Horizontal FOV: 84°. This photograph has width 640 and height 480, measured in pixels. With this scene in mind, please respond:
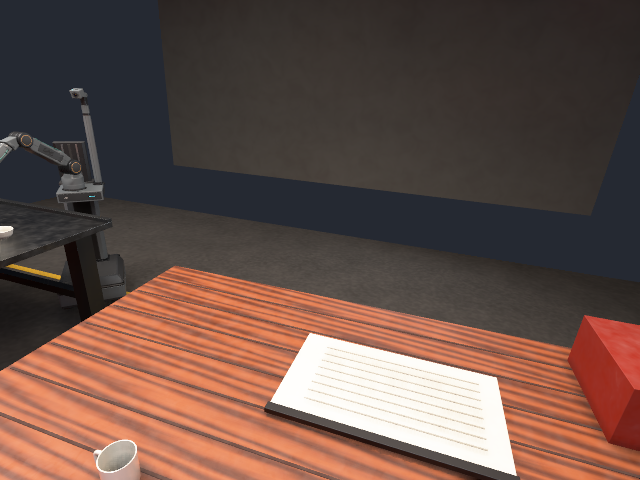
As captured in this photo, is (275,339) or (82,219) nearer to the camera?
(275,339)

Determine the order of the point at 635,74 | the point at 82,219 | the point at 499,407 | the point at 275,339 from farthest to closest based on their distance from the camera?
the point at 635,74, the point at 82,219, the point at 275,339, the point at 499,407

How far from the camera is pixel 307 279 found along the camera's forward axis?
3678 millimetres

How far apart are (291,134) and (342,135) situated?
113.1cm

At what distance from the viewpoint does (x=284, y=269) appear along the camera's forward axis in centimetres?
386.2

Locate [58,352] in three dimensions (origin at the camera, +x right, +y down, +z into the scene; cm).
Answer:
(-100.0, 43.0, 137.0)

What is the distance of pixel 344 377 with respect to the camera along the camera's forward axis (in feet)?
4.315

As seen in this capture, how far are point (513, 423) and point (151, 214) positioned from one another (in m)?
5.290

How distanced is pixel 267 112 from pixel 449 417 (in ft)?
24.623

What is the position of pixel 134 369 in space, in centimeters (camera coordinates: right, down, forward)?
(-67.6, 47.2, 130.6)

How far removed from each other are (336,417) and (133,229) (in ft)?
14.508

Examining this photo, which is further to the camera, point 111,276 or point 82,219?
point 111,276

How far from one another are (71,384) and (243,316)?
2.204ft

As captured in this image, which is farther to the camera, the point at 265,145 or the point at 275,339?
the point at 265,145

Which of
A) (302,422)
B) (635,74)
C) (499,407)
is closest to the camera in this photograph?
(302,422)

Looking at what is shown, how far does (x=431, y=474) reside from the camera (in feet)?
3.269

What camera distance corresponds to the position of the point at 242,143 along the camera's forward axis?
814.0cm

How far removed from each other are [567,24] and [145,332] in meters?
7.387

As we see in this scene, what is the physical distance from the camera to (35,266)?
11.917 ft

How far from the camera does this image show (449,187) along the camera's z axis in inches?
279.89

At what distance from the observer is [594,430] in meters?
1.163

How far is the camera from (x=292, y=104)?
7497 mm

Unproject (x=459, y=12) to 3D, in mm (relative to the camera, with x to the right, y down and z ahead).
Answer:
(2376, -3875, 6106)
